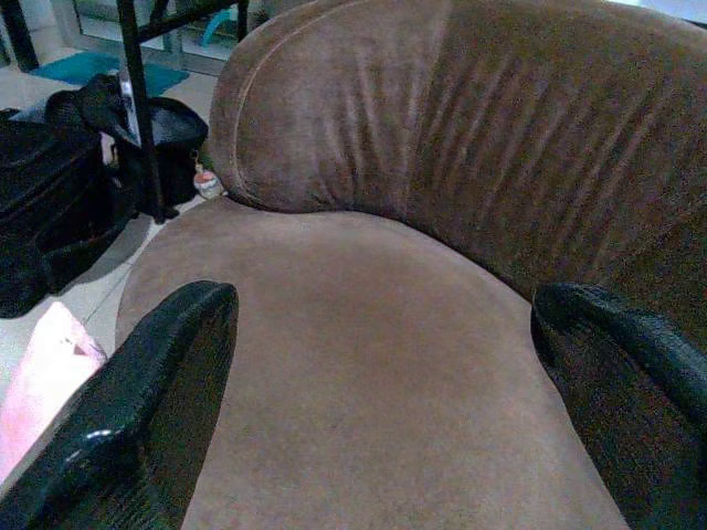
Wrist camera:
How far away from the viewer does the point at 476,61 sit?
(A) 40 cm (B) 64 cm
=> B
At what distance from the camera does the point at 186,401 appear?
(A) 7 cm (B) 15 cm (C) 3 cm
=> A
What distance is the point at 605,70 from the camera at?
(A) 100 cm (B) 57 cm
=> B
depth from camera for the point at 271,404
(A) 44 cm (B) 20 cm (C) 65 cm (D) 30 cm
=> A
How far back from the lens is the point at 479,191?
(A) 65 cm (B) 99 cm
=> A
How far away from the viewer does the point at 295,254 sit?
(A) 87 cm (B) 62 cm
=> B
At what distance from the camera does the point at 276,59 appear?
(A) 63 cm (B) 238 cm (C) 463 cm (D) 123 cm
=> A
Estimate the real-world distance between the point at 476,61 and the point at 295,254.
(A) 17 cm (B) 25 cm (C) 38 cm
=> C
